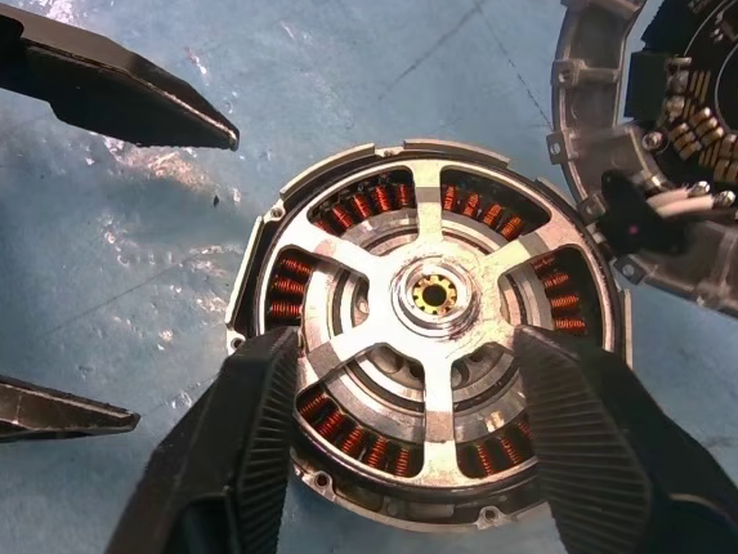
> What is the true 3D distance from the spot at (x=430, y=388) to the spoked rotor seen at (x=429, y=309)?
around 18 mm
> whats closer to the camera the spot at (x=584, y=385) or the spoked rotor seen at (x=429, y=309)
the spot at (x=584, y=385)
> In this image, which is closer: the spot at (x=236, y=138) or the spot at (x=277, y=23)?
the spot at (x=236, y=138)
